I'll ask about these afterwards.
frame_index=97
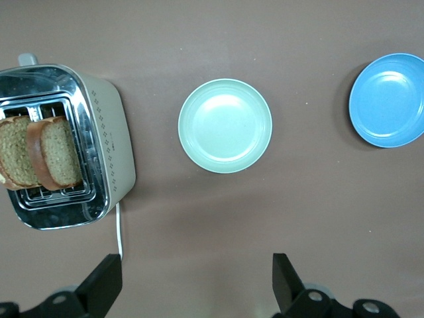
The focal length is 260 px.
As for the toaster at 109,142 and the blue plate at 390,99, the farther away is the blue plate.
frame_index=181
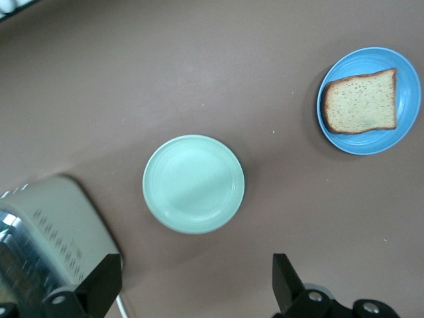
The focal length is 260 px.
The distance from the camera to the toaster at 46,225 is 38.0 cm.
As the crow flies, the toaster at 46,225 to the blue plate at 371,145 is 59.1 cm.
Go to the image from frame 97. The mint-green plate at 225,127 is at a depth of 55.9 cm.
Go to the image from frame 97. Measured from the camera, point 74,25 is 51.6 cm away.
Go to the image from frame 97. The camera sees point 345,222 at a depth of 61.4 cm.
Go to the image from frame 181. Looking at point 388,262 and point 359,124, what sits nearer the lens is point 359,124.
